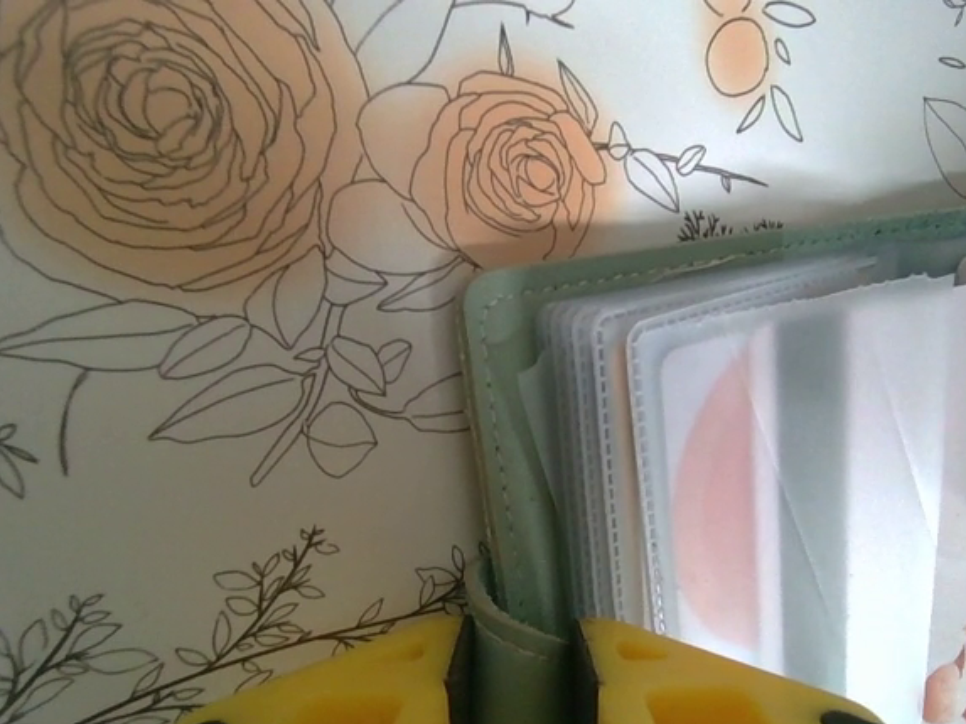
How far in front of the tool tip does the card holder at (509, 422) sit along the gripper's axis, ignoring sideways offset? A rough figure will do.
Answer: About 1 centimeter.
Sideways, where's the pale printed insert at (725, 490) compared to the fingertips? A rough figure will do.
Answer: Right by 3 centimeters.
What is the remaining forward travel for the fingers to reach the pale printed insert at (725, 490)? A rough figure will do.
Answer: About 1 centimeter.
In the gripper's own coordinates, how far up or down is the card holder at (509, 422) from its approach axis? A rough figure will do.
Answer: It's 3 centimeters up in the gripper's frame.
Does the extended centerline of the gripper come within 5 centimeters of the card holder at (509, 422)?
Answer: Yes.
